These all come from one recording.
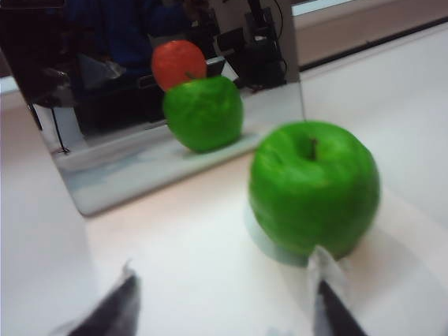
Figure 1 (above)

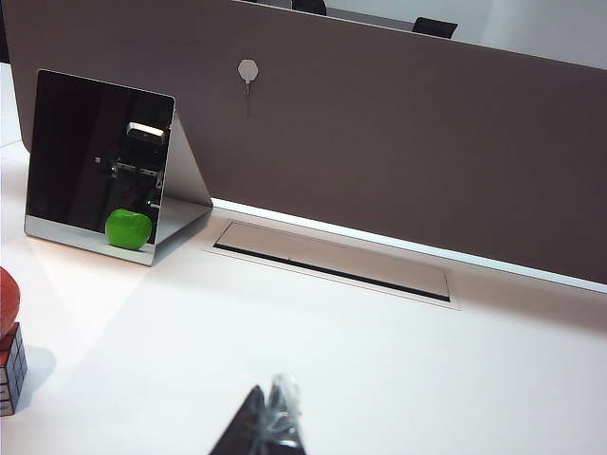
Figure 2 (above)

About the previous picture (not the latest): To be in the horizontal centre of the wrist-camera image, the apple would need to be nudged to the left.
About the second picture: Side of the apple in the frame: left.
